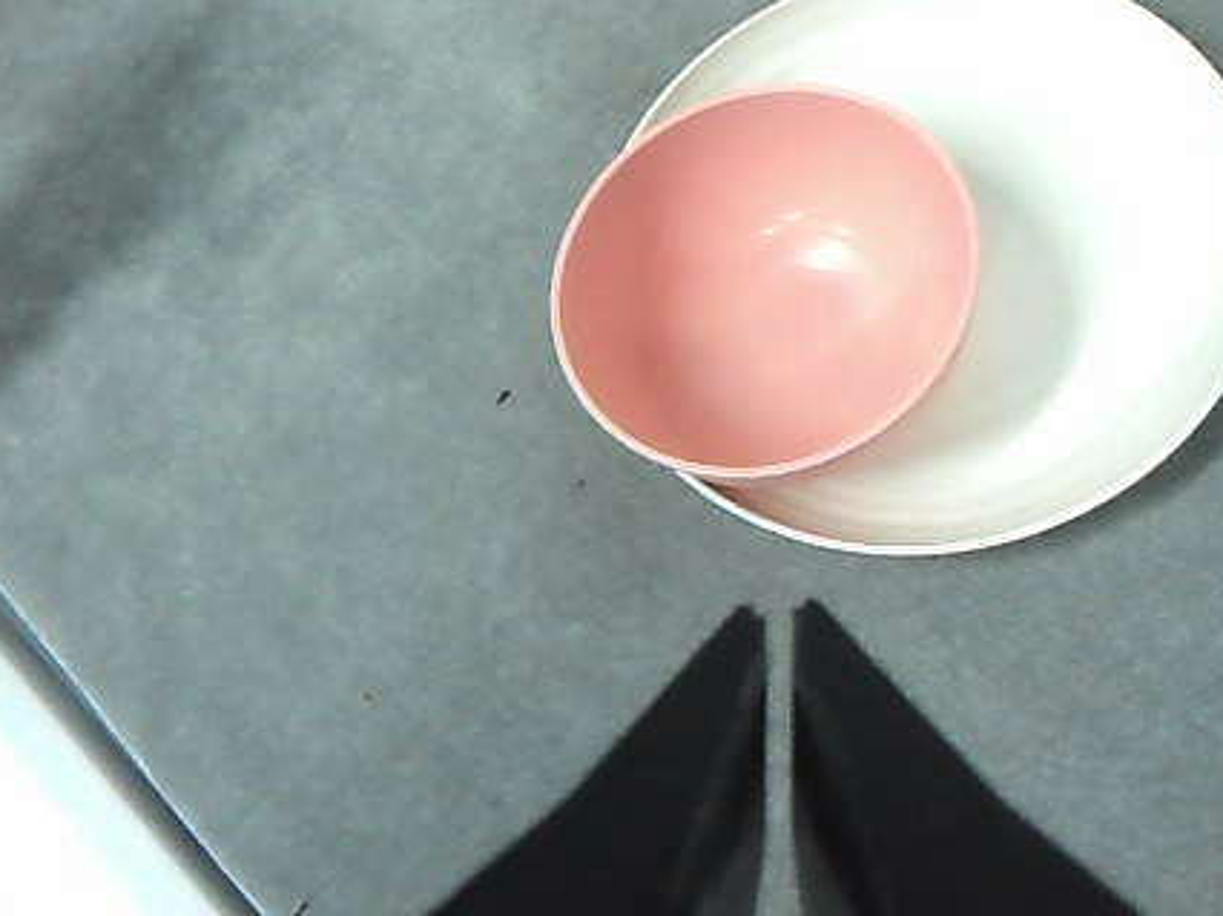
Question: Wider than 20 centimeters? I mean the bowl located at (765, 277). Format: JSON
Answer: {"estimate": false}

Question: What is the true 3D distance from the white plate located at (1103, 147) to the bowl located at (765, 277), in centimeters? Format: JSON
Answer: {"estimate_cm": 11.2}

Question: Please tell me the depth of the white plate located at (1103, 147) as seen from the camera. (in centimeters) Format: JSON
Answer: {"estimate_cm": 40.1}

